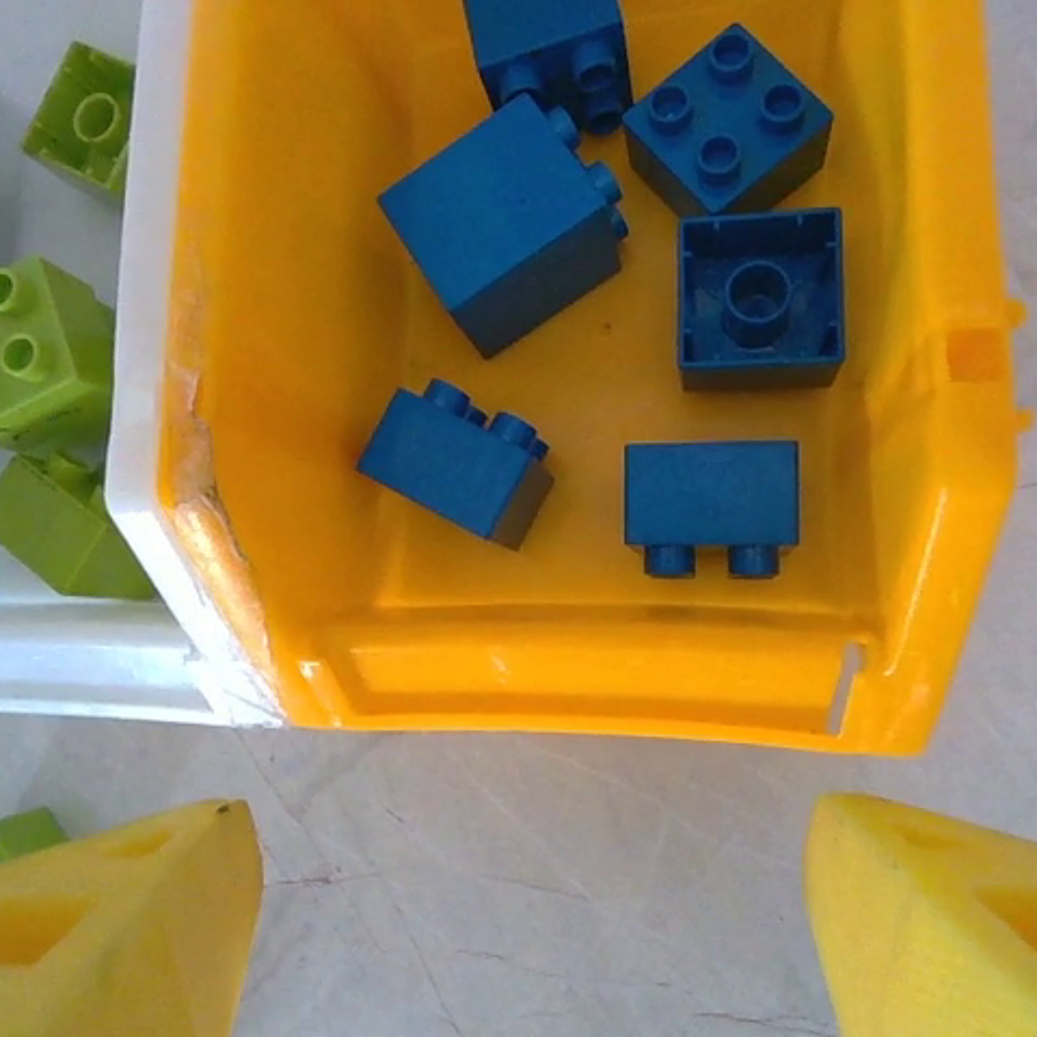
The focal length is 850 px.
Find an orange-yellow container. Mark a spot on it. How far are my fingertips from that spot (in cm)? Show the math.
Where the fingertips would meet: at (528, 841), depth ~ 9.3 cm
Orange-yellow container: at (590, 670), depth ~ 14.9 cm
Forward = object depth - fingertip depth = 14.9 - 9.3 = 5.6 cm
Right of the fingertips ~ 1.2 cm
Down from the fingertips ~ -0.9 cm
Straight-line distance = sqrt(forward**2 + right**2 + down**2) = sqrt(5.6**2 + 1.2**2 + (-0.9)**2) = 5.8 cm
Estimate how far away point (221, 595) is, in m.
0.144
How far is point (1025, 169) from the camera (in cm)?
18.1
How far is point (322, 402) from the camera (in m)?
0.165
